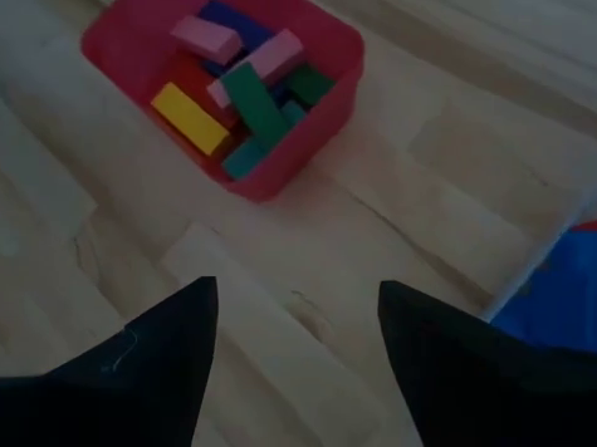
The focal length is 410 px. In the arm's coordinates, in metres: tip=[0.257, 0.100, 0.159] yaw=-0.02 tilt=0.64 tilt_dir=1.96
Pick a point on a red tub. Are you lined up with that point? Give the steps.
Red tub: pixel (329, 101)
Where the gripper would land if lowered straight down: (354, 305)
Offset right in the image ≈ -0.005 m
Offset up in the image ≈ 0.122 m
Image right, in the arm's axes = (cos(yaw), sin(yaw)) = (cos(-0.02), sin(-0.02)) = (1.000, -0.020)
Image up, in the arm's axes = (-sin(yaw), cos(yaw)) = (0.020, 1.000)
Move = offset right · image right + offset up · image up = -0.005 · (1.000, -0.020) + 0.122 · (0.020, 1.000) = (-0.003, 0.122) m
Goal = tip + move = (0.257, 0.100) + (-0.003, 0.122) = (0.254, 0.222) m
Distance to move = √((-0.003)² + 0.122²) = 0.122 m
Lined up (within 0.02 m)? 0.122 ≥ 0.02, so no
